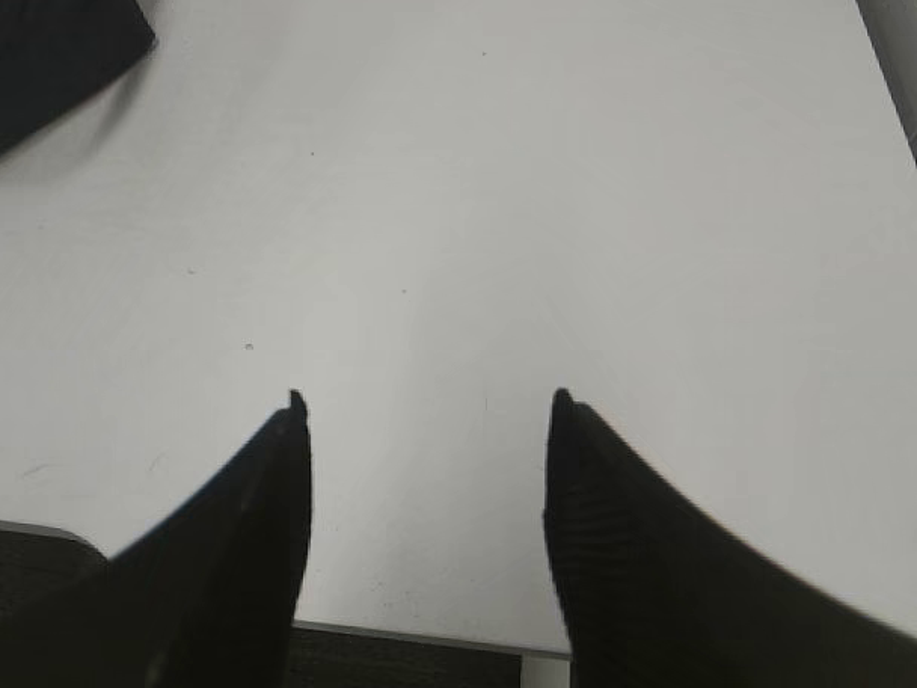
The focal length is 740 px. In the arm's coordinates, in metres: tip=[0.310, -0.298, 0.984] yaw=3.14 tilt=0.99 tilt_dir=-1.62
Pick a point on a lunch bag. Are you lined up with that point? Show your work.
Lunch bag: at (27, 39)
Where the gripper would land if lowered vertically: (387, 645)
Error right in the picture ~ -0.198 m
Error up in the picture ~ 0.293 m
Picture right, in the arm's axes = (cos(yaw), sin(yaw)) = (cos(3.14), sin(3.14)) = (-1.000, 0.002)
Picture up, in the arm's axes = (-sin(yaw), cos(yaw)) = (-0.002, -1.000)
Move = error right * picture right + error up * picture up = -0.198 * (-1.000, 0.002) + 0.293 * (-0.002, -1.000) = (0.197, -0.293) m
Goal = tip + move = (0.310, -0.298) + (0.197, -0.293) = (0.507, -0.591) m
Length of the move = sqrt(0.197**2 + (-0.293)**2) = 0.353 m
Lined up (within 0.02 m)? 0.353 >= 0.02, so no
